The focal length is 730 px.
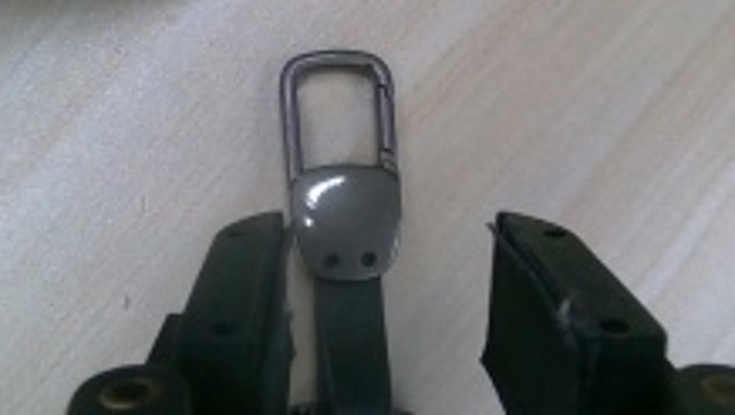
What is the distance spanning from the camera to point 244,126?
13.9 cm

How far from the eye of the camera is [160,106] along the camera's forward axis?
0.444 ft

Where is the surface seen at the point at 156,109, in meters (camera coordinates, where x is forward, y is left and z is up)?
(0.135, 0.040, 0.018)

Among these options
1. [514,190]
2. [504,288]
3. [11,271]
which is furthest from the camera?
[514,190]

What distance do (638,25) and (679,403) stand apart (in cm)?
10.7

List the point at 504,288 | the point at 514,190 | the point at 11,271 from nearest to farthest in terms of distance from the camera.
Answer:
the point at 504,288
the point at 11,271
the point at 514,190

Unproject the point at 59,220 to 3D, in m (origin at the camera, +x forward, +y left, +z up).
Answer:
(0.132, 0.057, -0.002)

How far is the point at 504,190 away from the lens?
0.491 ft

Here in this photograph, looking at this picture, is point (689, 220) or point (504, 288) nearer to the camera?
point (504, 288)

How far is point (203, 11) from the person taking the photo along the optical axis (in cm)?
13.7

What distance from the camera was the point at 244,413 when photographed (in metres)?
0.070

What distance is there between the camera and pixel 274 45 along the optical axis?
140 millimetres

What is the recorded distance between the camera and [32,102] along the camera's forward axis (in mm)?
131

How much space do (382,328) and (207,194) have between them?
4.1 cm

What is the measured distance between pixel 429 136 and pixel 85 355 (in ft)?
0.256

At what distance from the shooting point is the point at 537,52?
0.151 meters

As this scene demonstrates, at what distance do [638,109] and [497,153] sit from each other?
1.27 inches

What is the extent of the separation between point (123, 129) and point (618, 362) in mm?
98

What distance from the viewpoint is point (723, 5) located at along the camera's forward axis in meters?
0.160

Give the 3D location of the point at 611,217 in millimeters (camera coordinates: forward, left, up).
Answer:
(155, -50, -2)

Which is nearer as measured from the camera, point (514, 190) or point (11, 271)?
point (11, 271)

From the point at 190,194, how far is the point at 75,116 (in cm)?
2.5

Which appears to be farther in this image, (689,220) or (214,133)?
(689,220)
